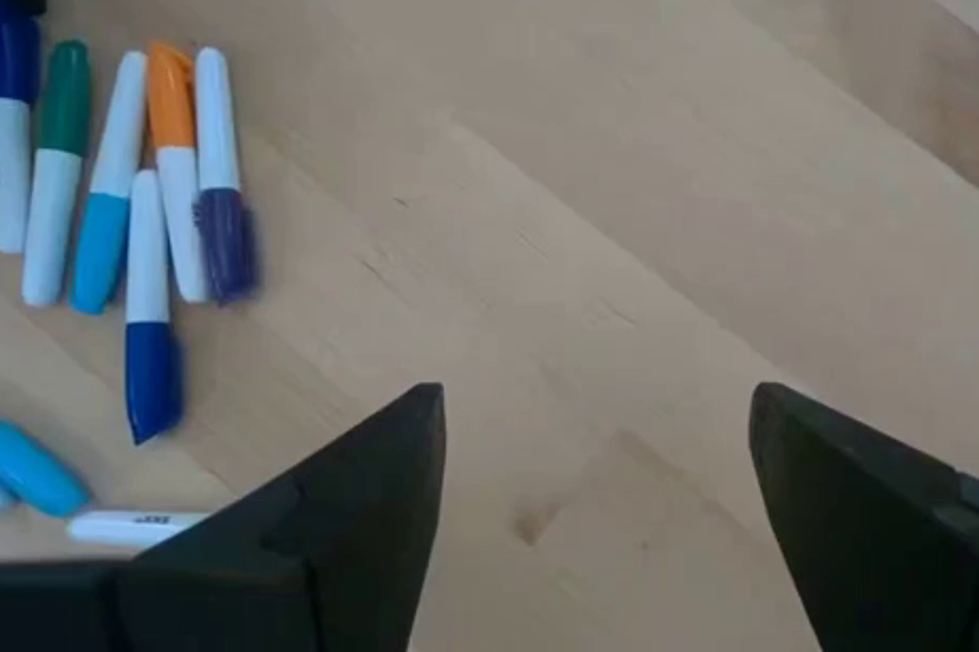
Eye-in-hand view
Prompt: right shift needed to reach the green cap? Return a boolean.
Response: False

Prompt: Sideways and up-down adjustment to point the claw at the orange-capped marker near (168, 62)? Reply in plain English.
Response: 5.3 in to the left and 2.0 in up, then it's aligned.

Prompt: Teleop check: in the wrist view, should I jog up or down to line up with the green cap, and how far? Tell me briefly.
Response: Should be 1.2 in up.

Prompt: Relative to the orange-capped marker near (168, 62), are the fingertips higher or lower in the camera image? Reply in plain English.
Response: In the camera image, the fingertips appear lower than the orange-capped marker near (168, 62).

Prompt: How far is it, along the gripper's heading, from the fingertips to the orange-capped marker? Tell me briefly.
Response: 5.7 in from the fingertips.

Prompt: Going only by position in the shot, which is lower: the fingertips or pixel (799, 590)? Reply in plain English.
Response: In the shot, pixel (799, 590) appears lower than the fingertips.

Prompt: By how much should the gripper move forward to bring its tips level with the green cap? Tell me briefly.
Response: Approximately 5.2 in.

